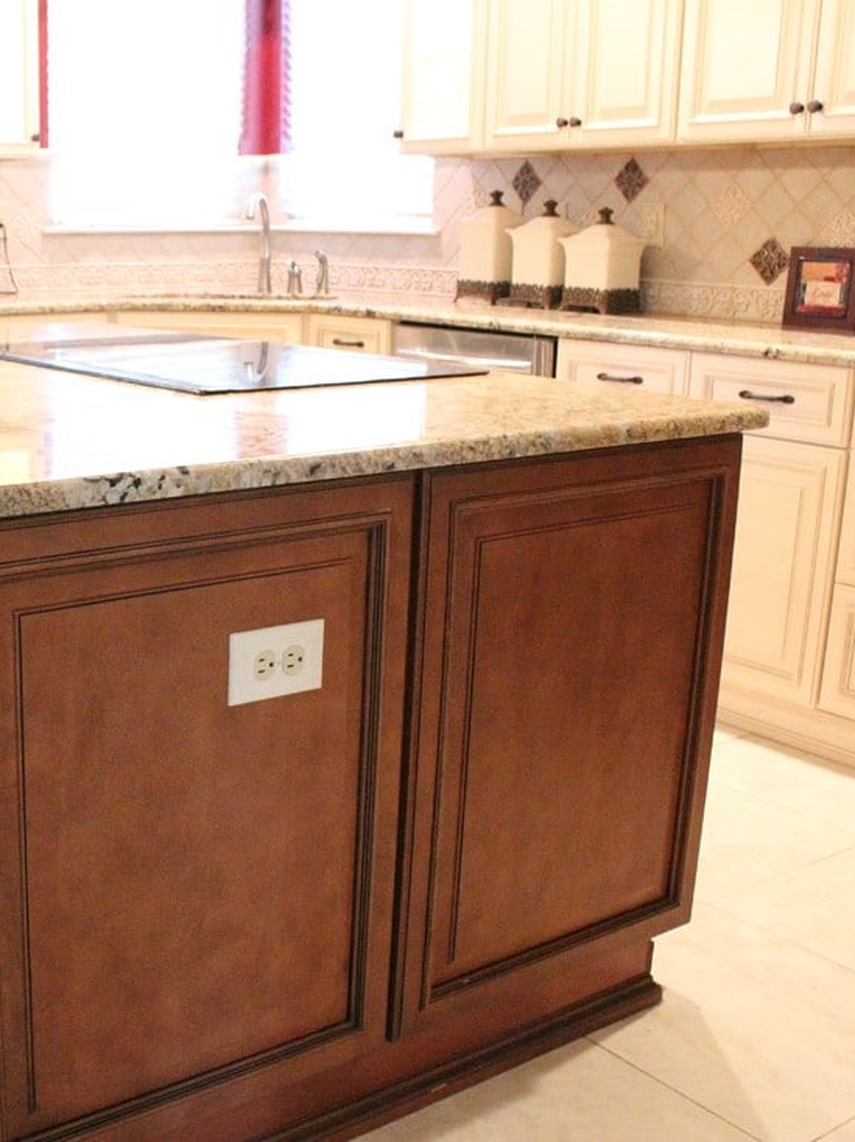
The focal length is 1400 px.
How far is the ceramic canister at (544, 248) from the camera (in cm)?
437.1
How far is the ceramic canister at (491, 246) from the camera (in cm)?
457.8
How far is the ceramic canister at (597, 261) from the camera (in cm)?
419.5
